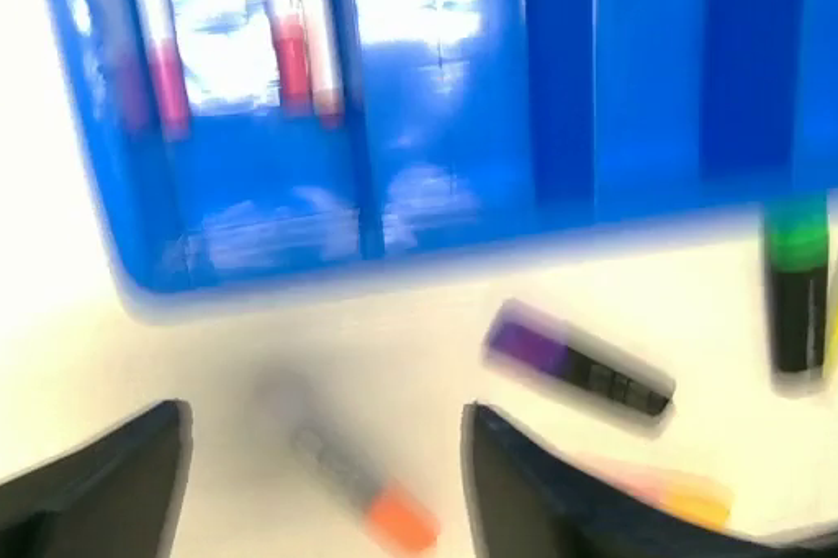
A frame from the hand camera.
How far laterally do the gripper fingers have to travel to be aligned with the green-black highlighter at (796, 223)? Measure in centimetres.
Answer: right 22.4
How far do the arm's fingertips sit from the pink-white pen at (167, 59)? Measure in centimetres.
Answer: 18.2
Along the approach axis only, how far from the fingertips to the green-black highlighter at (796, 223)? Measure in centimetres.
Answer: 16.2
